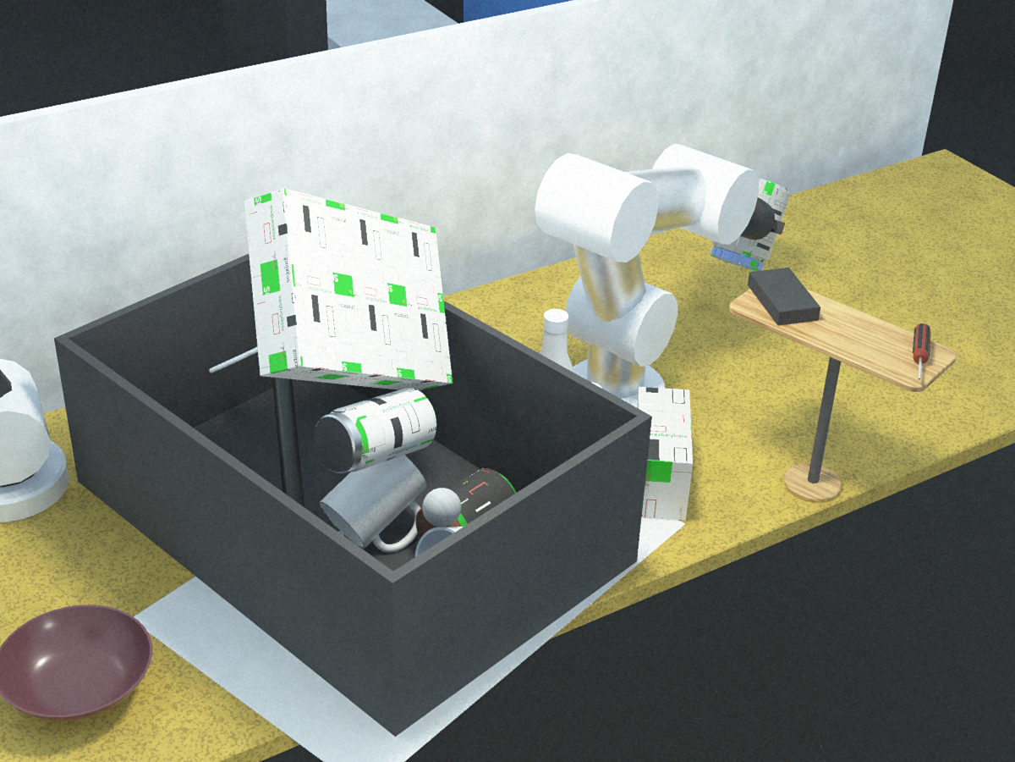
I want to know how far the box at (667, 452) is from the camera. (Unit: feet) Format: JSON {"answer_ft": 6.2}
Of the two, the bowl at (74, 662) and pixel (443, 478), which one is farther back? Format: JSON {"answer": "pixel (443, 478)"}
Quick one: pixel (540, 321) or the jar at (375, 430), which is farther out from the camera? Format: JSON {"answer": "pixel (540, 321)"}
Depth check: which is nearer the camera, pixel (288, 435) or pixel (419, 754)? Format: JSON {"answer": "pixel (288, 435)"}
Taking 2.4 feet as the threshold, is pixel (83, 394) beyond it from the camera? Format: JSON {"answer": true}
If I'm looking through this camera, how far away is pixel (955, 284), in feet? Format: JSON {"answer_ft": 8.0}
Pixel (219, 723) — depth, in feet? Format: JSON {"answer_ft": 5.4}
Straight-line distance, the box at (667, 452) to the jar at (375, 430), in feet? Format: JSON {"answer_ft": 1.3}
